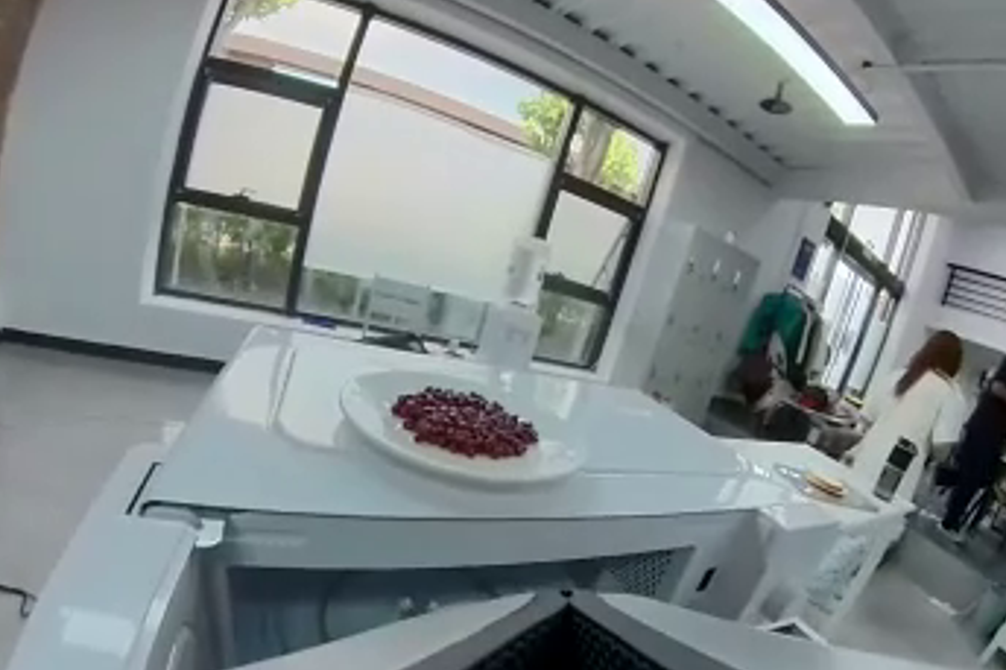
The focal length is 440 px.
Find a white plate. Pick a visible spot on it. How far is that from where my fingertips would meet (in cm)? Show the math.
Where the fingertips would meet: pixel (589, 581), depth ~ 11.0 cm
White plate: pixel (369, 399), depth ~ 26.0 cm
Forward = object depth - fingertip depth = 26.0 - 11.0 = 15.0 cm
Right of the fingertips ~ -12.4 cm
Down from the fingertips ~ -4.0 cm
Straight-line distance = sqrt(forward**2 + right**2 + down**2) = sqrt(15.0**2 + (-12.4)**2 + (-4.0)**2) = 19.9 cm
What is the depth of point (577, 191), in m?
3.541
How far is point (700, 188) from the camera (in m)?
3.687
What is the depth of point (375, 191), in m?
2.855
